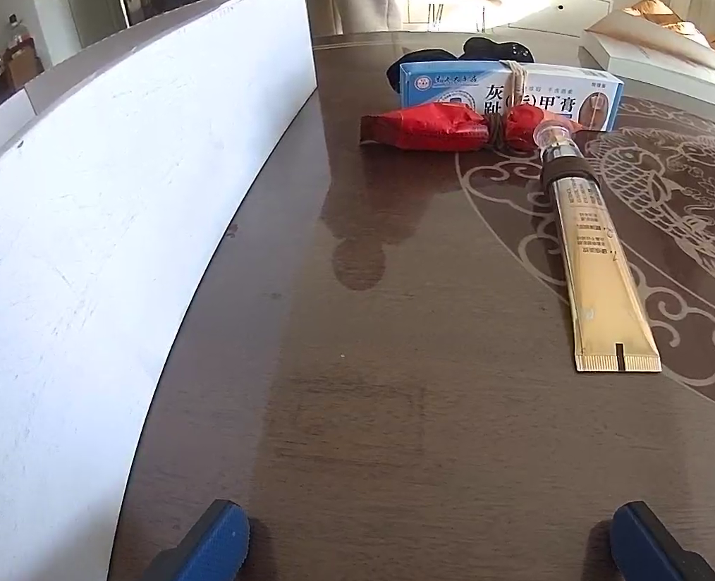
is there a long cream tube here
Yes
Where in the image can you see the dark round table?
(402, 352)
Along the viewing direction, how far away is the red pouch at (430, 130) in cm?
About 20.9 cm
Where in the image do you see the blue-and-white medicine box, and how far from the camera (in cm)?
(500, 91), 21.7 cm
